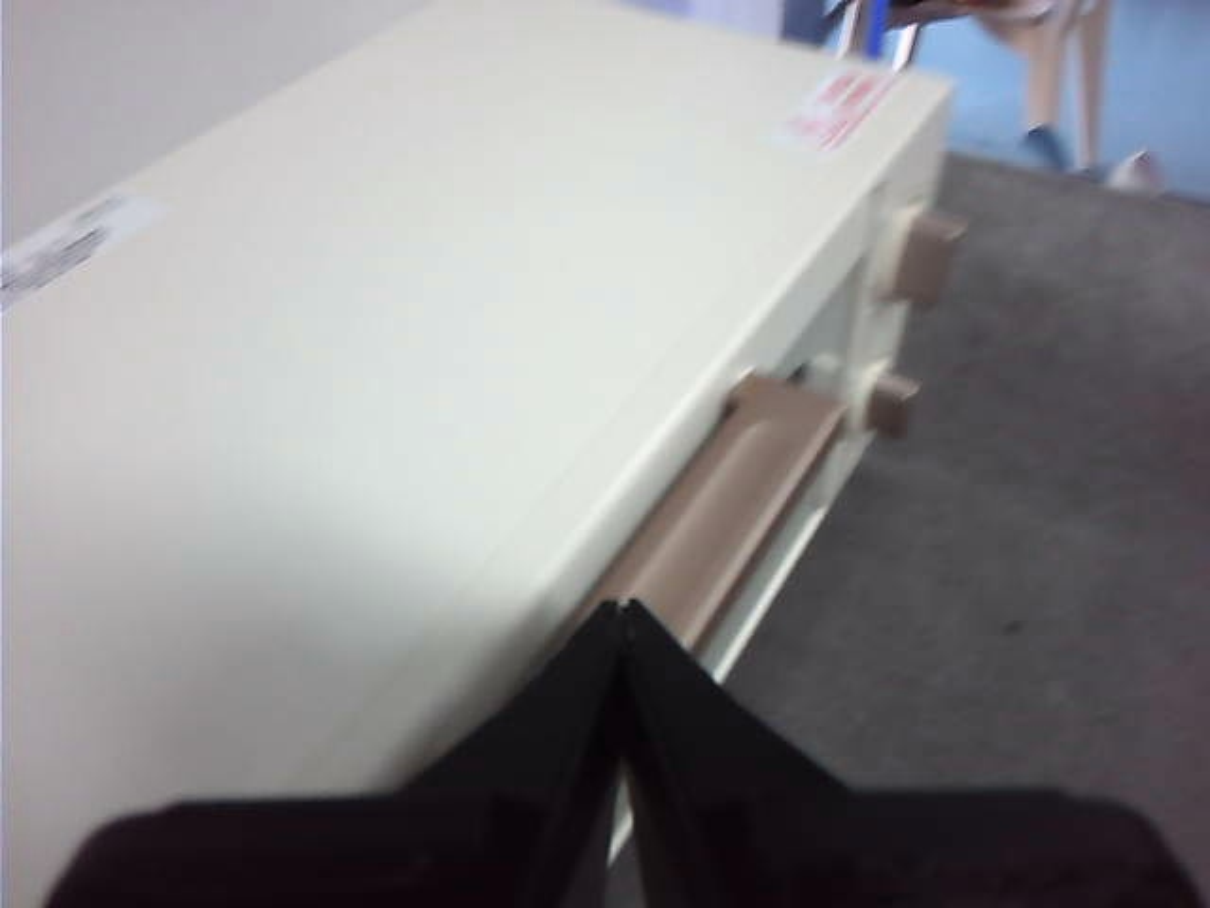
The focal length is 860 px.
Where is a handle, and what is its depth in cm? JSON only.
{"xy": [694, 547], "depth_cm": 19.6}
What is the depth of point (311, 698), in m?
0.156
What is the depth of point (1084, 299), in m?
0.514
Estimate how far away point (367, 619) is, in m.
0.166
